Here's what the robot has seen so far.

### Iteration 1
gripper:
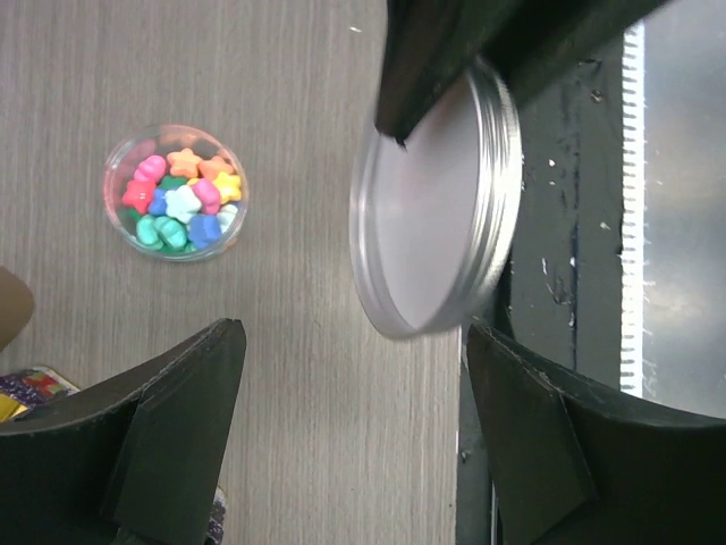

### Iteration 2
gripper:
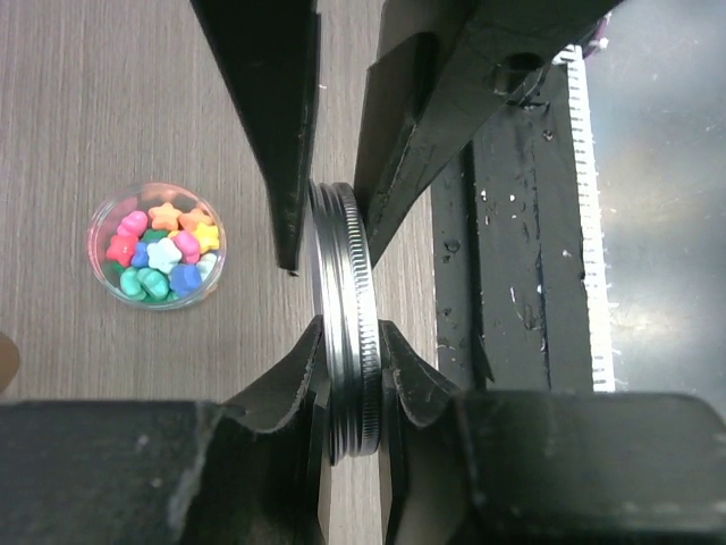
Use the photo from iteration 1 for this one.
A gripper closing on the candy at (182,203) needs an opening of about 7 centimetres.
